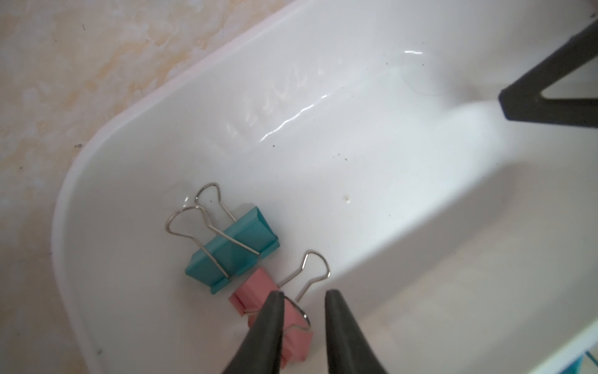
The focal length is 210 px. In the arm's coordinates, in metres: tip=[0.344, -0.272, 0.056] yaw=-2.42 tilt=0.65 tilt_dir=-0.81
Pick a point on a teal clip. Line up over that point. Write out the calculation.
Teal clip: at (235, 249)
Spot straight below the gripper: (303, 279)
Offset right in the picture: about -0.042 m
Offset up in the picture: about 0.019 m
Picture right, in the arm's axes = (cos(yaw), sin(yaw)) = (cos(-2.42), sin(-2.42)) = (-0.751, -0.661)
Picture up, in the arm's axes = (-sin(yaw), cos(yaw)) = (0.661, -0.751)
Move = offset right * picture right + offset up * picture up = -0.042 * (-0.751, -0.661) + 0.019 * (0.661, -0.751) = (0.044, 0.013) m
Goal = tip + move = (0.344, -0.272) + (0.044, 0.013) = (0.388, -0.259) m
Length of the move = sqrt(0.044^2 + 0.013^2) = 0.046 m
Lined up before moving (within 0.02 m)? 0.046 >= 0.02, so no
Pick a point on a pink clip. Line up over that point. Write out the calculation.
Pink clip: at (255, 291)
Spot straight below the gripper: (303, 279)
Offset right in the picture: about -0.029 m
Offset up in the picture: about -0.004 m
Picture right, in the arm's axes = (cos(yaw), sin(yaw)) = (cos(-2.42), sin(-2.42)) = (-0.751, -0.661)
Picture up, in the arm's axes = (-sin(yaw), cos(yaw)) = (0.661, -0.751)
Move = offset right * picture right + offset up * picture up = -0.029 * (-0.751, -0.661) + (-0.004) * (0.661, -0.751) = (0.019, 0.022) m
Goal = tip + move = (0.344, -0.272) + (0.019, 0.022) = (0.363, -0.250) m
Length of the move = sqrt(0.019^2 + 0.022^2) = 0.029 m
Lined up before moving (within 0.02 m)? 0.029 >= 0.02, so no
